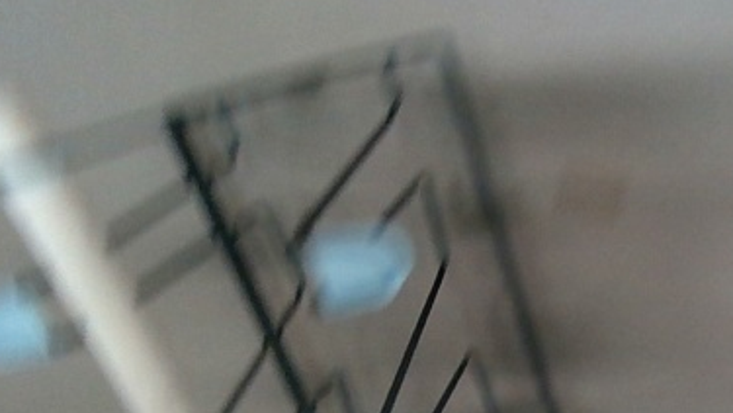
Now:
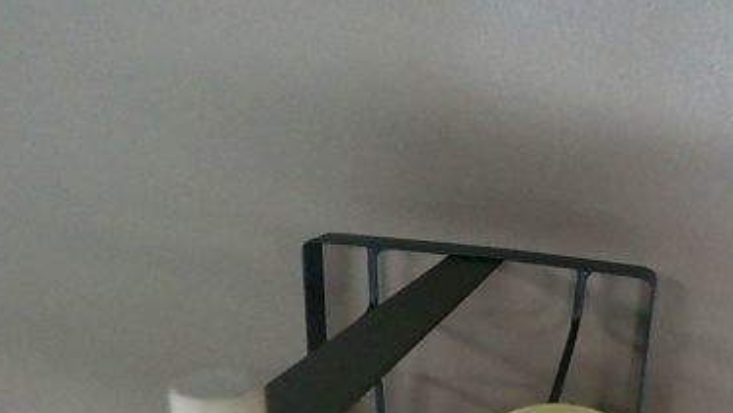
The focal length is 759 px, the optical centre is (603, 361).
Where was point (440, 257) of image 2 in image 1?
[277, 95]
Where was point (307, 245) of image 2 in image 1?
[171, 124]
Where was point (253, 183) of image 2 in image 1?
[107, 85]
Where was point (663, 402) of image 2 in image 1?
[501, 158]
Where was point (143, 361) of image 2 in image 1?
hidden
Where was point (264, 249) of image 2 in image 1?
[141, 140]
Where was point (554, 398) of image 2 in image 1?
[411, 184]
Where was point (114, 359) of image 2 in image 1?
hidden
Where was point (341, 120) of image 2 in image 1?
[151, 3]
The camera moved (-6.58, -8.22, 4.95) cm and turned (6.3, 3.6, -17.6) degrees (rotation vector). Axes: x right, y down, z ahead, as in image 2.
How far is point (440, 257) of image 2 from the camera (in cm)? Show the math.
Match in image 1: (277, 95)
Lens distortion: small
Corrected for the turn = (277, 95) rotated by (-6.3, -3.6, 17.6) degrees = (317, 88)
Parallax in y = 88 − 257 = -169 px
Pixels from centre = 88 − 361 = -273 px
Depth = (focal length × move down − pixels from centre × move ahead) / parallax = (759 × (-8.22) − (-273) × 4.95) / (-169) = (-6238.98 − (-1351.35)) / (-169) = -4887.63 / (-169) = 28.9 cm
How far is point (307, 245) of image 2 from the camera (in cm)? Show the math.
Match in image 1: (171, 124)
Lens distortion: small
Corrected for the turn = (171, 124) rotated by (-6.3, -3.6, 17.6) degrees = (204, 80)
Parallax in y = 80 − 245 = -165 px
Pixels from centre = 80 − 361 = -281 px
Depth = (focal length × move down − pixels from centre × move ahead) / parallax = (759 × (-8.22) − (-281) × 4.95) / (-165) = (-6238.98 − (-1390.95)) / (-165) = -4848.03 / (-165) = 29.4 cm
